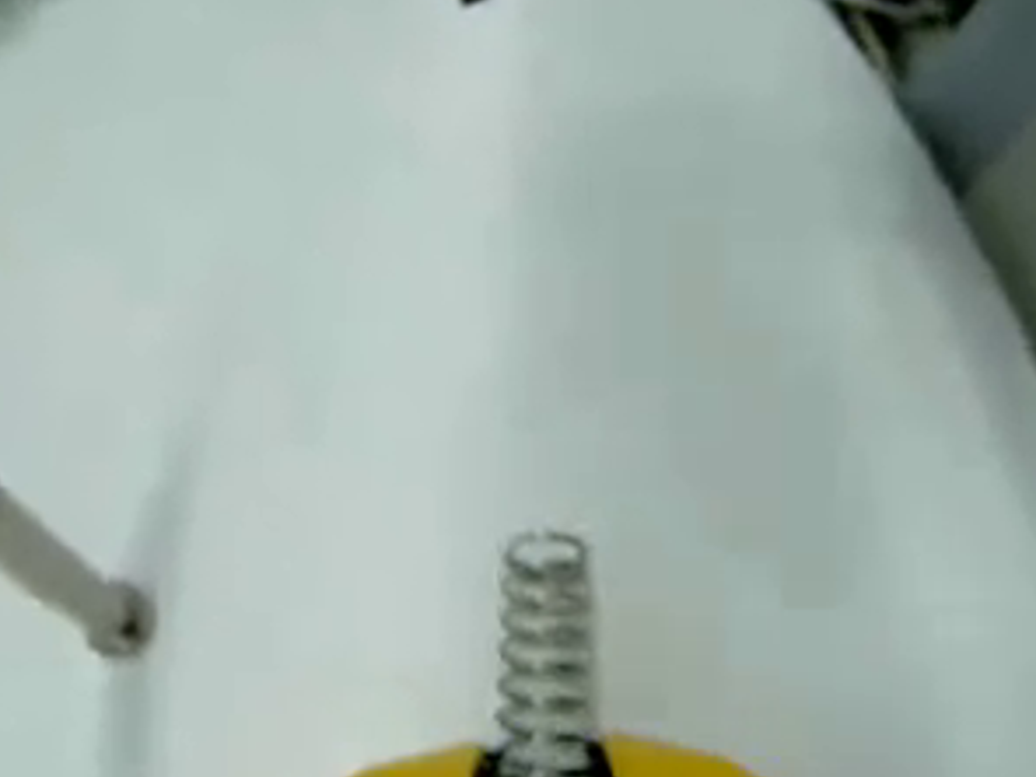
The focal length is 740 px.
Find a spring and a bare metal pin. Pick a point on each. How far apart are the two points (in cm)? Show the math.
Spring: pixel (544, 642), depth: about 12.4 cm
Bare metal pin: pixel (40, 554), depth: about 10.1 cm
Offset across the image: about 8.4 cm
Depth offset = 12.4 - 10.1 = 2.3 cm
Distance = sqrt(offset across the image^2 + depth offset^2) = sqrt(8.4^2 + 2.3^2) = 8.7 cm
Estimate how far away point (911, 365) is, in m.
0.169
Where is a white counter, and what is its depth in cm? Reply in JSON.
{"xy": [260, 176], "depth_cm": 21.3}
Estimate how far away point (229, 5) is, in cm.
29.5
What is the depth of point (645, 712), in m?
0.124
